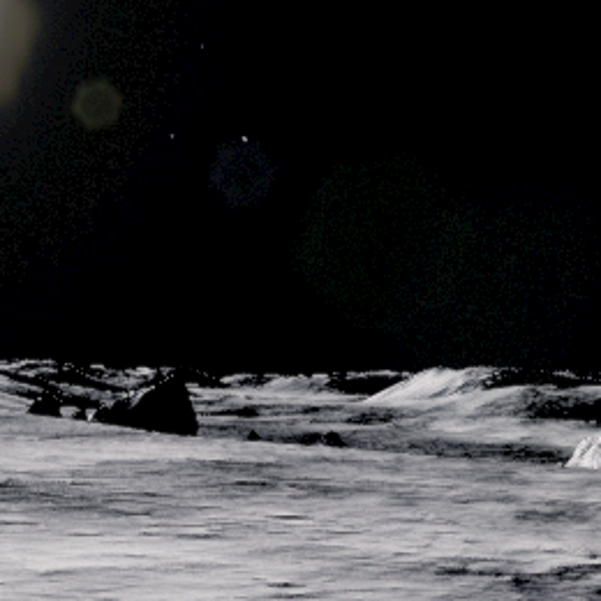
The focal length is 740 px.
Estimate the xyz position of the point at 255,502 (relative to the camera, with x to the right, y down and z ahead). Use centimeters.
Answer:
(-221, 758, 3147)

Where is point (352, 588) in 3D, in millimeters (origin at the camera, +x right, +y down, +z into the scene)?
(774, 5820, 17833)

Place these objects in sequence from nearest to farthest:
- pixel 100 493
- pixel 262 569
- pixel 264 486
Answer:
pixel 262 569, pixel 100 493, pixel 264 486

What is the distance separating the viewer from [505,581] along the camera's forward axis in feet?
66.5

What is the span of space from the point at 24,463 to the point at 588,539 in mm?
24738

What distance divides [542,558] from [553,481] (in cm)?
2561

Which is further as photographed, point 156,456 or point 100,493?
point 156,456

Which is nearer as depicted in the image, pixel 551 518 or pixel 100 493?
pixel 100 493

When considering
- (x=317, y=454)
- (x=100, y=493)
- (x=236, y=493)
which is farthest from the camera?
(x=317, y=454)

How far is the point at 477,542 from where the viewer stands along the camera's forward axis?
26387mm

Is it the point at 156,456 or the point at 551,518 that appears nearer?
the point at 551,518

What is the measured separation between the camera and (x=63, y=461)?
4040 cm

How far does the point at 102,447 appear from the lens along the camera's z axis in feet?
166

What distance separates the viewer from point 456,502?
36842 millimetres

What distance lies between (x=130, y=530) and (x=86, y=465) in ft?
56.6

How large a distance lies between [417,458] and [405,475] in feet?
35.4

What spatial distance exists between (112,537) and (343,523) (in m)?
9.05

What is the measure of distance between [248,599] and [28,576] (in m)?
4.55

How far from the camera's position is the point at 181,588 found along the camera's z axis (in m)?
16.3

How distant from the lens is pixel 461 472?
1993 inches

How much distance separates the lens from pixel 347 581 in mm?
18502

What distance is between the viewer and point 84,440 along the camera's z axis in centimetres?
5473

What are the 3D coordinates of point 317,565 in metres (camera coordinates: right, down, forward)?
(0.08, 6.15, 20.16)
